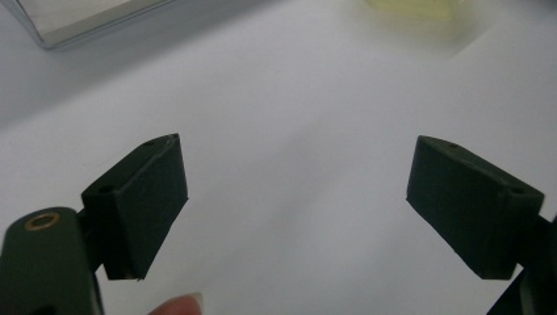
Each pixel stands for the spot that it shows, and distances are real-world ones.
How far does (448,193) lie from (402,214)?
10.4 cm

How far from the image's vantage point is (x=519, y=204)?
67 mm

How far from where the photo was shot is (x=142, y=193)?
76 mm

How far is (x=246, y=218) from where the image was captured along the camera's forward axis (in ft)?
0.559

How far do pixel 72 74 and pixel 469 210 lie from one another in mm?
242

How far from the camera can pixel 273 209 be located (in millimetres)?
174

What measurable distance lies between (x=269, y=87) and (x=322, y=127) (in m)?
0.049

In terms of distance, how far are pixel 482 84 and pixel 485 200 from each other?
208mm

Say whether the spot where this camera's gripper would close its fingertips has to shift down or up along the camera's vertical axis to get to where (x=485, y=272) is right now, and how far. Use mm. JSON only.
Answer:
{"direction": "down", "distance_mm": 35}

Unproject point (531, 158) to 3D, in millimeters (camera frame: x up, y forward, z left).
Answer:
(0, 208, -186)

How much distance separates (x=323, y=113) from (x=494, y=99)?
14.3 cm

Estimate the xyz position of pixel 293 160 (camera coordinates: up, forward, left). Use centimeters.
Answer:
(-0.2, 18.8, -1.0)

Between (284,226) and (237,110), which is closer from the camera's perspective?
(284,226)

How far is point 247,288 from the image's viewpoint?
0.155 meters

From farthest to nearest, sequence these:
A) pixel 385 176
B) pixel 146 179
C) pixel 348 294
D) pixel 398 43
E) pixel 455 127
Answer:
pixel 398 43 → pixel 455 127 → pixel 385 176 → pixel 348 294 → pixel 146 179

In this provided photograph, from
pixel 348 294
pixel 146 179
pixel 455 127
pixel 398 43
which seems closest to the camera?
pixel 146 179

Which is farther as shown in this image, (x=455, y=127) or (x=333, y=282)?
(x=455, y=127)

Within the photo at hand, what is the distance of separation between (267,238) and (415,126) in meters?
0.135

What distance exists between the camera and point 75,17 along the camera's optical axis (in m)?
0.202

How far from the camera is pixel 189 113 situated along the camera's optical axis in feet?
0.640

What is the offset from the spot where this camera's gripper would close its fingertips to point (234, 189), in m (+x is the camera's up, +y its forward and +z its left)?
(-0.024, 0.069, 0.032)

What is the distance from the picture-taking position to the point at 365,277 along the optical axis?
0.164m

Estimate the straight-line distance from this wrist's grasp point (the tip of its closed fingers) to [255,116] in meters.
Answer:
0.097

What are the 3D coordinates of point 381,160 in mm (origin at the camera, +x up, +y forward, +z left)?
(-2, 195, -70)

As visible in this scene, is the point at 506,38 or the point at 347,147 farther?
the point at 506,38

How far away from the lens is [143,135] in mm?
185

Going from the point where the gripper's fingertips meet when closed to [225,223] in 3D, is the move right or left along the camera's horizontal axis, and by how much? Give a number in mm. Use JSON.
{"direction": "left", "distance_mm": 36}
